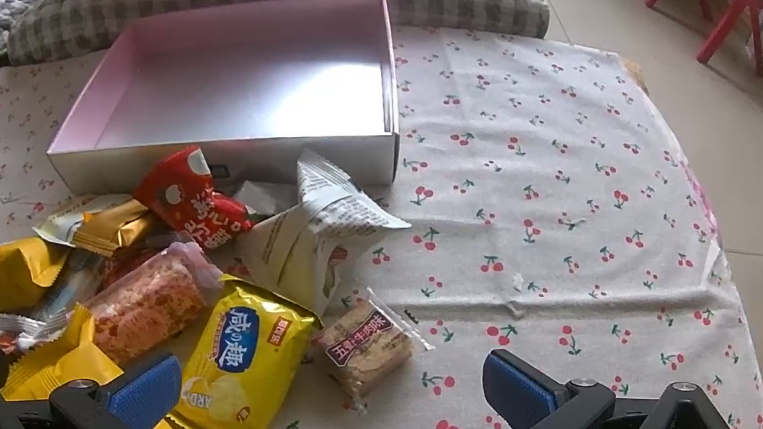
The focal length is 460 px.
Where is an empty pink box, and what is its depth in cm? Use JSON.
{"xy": [257, 94], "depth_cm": 37.7}
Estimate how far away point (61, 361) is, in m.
0.18
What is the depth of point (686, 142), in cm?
78.7
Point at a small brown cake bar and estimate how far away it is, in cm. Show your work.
Position in the image: (366, 345)
Endpoints: (335, 378), (391, 318)
Apparent size = √((391 − 335)² + (378 − 318)²) = 82 px
True size ≈ 4.2 cm
Distance = focal length × true size / apparent size = 460 × 4.2 / 82 = 23.6 cm
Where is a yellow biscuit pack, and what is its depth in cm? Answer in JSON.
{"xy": [242, 355], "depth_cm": 22.0}
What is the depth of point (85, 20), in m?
0.43
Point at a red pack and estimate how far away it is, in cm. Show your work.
Position in the image: (192, 202)
Endpoints: (158, 162), (223, 243)
Apparent size = √((223 − 158)² + (243 − 162)²) = 104 px
True size ≈ 6.0 cm
Distance = focal length × true size / apparent size = 460 × 6.0 / 104 = 26.5 cm
